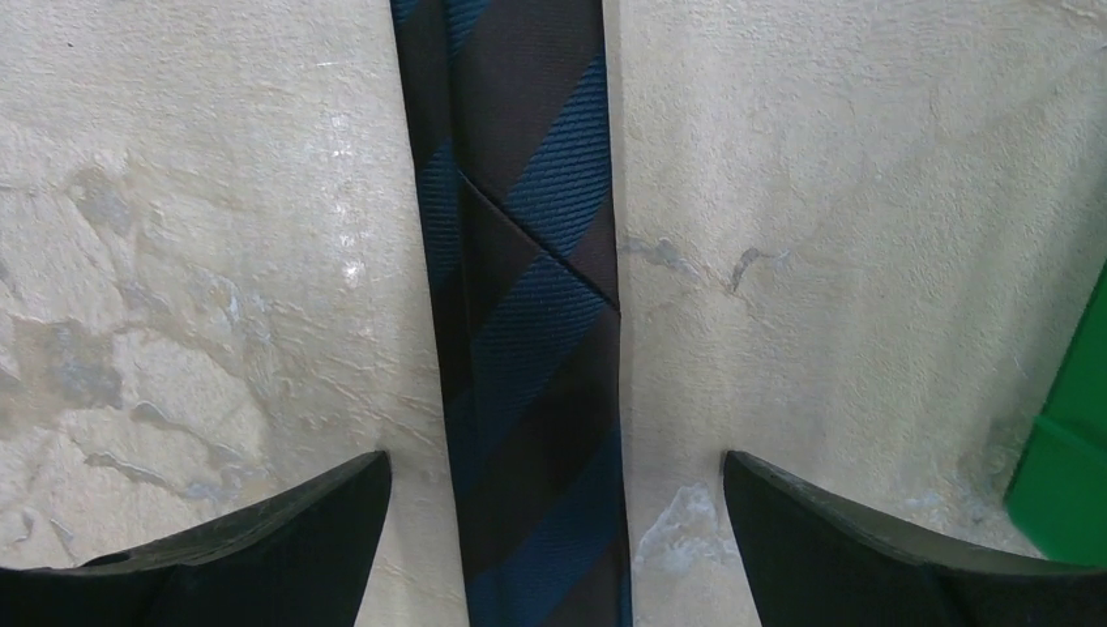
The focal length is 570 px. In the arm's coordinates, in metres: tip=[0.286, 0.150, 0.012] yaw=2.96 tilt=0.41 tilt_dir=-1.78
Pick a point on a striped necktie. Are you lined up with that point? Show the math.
Striped necktie: pixel (501, 58)
Where the gripper would land: (554, 460)
Error right in the picture ≈ -0.011 m
Error up in the picture ≈ 0.095 m
Picture right, in the arm's axes = (cos(yaw), sin(yaw)) = (cos(2.96), sin(2.96)) = (-0.984, 0.181)
Picture up, in the arm's axes = (-sin(yaw), cos(yaw)) = (-0.181, -0.984)
Move = error right · picture right + error up · picture up = -0.011 · (-0.984, 0.181) + 0.095 · (-0.181, -0.984) = (-0.006, -0.095) m
New position = tip + move = (0.286, 0.150) + (-0.006, -0.095) = (0.280, 0.055) m
Length of the move = √((-0.006)² + (-0.095)²) = 0.095 m
Lined up (within 0.02 m)? 0.095 ≥ 0.02, so no
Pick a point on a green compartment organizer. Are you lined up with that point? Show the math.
Green compartment organizer: pixel (1059, 483)
Where the gripper would land: (554, 460)
Error right in the picture ≈ 0.124 m
Error up in the picture ≈ -0.001 m
Picture right, in the arm's axes = (cos(yaw), sin(yaw)) = (cos(2.96), sin(2.96)) = (-0.984, 0.181)
Picture up, in the arm's axes = (-sin(yaw), cos(yaw)) = (-0.181, -0.984)
Move = error right · picture right + error up · picture up = 0.124 · (-0.984, 0.181) + (-0.001) · (-0.181, -0.984) = (-0.122, 0.023) m
New position = tip + move = (0.286, 0.150) + (-0.122, 0.023) = (0.164, 0.173) m
Length of the move = √((-0.122)² + 0.023²) = 0.124 m
Lined up (within 0.02 m)? 0.124 ≥ 0.02, so no
